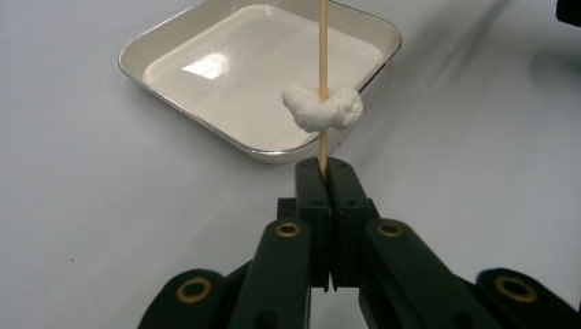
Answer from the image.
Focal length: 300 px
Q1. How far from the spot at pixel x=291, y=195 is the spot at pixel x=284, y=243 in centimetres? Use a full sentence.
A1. The distance from the spot at pixel x=284, y=243 to the spot at pixel x=291, y=195 is 8.7 cm.

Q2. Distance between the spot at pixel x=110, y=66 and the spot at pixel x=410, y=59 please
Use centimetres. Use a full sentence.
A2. Taking depth into account, the spot at pixel x=110, y=66 and the spot at pixel x=410, y=59 are 22.0 cm apart.

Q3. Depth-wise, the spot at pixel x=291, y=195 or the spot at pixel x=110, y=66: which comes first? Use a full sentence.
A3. In the depth comparison of the spot at pixel x=291, y=195 and the spot at pixel x=110, y=66, the closer one is the spot at pixel x=291, y=195.

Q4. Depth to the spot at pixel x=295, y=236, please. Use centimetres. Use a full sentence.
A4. The range from the camera to the spot at pixel x=295, y=236 is 6.8 cm.

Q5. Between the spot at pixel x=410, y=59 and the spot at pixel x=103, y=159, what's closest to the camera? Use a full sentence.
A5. Measured from the camera, the closer of the spot at pixel x=410, y=59 and the spot at pixel x=103, y=159 is the spot at pixel x=103, y=159.

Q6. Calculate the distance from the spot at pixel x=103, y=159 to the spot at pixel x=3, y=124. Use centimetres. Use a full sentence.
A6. Between the spot at pixel x=103, y=159 and the spot at pixel x=3, y=124, the distance is 7.6 cm.

